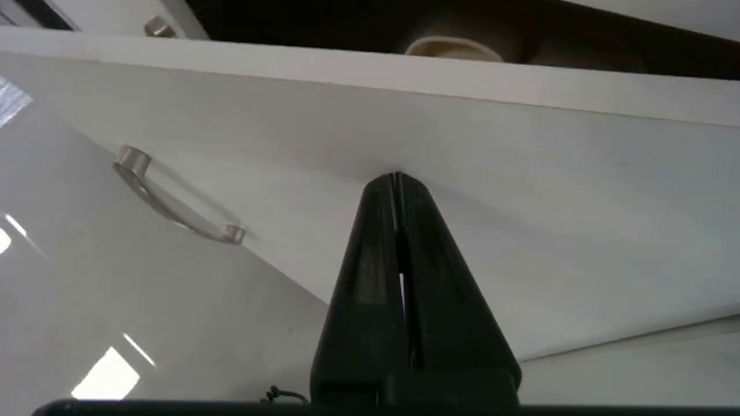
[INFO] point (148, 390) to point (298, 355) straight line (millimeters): 413
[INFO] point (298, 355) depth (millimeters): 905
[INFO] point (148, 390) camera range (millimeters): 956
